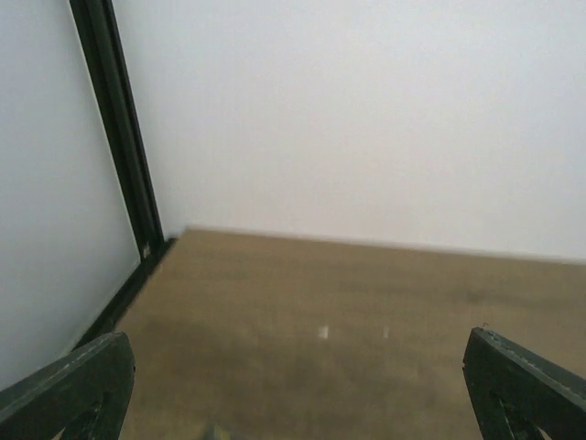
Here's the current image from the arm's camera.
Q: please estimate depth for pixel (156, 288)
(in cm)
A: That's 41.3 cm.
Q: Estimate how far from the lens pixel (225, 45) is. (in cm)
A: 38.4 cm, roughly.
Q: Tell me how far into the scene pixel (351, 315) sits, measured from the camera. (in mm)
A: I'd say 381 mm.
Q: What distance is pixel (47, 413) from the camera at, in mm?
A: Depth: 64 mm.
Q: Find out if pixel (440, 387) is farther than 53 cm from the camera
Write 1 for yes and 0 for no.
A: 0
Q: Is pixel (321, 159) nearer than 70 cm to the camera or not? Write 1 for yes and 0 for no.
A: 1
